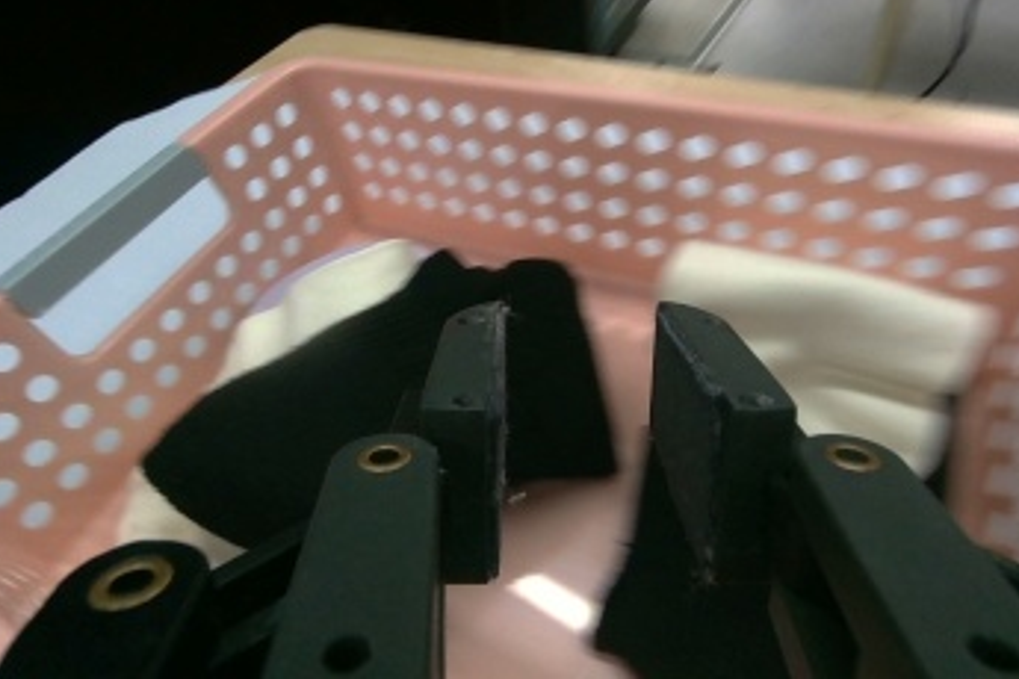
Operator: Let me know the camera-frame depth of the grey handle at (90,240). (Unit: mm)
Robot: 210 mm
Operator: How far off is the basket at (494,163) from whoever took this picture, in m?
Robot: 0.252 m
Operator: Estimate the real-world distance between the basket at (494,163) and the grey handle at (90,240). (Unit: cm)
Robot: 14.2 cm
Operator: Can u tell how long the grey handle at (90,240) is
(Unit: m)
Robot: 0.077 m
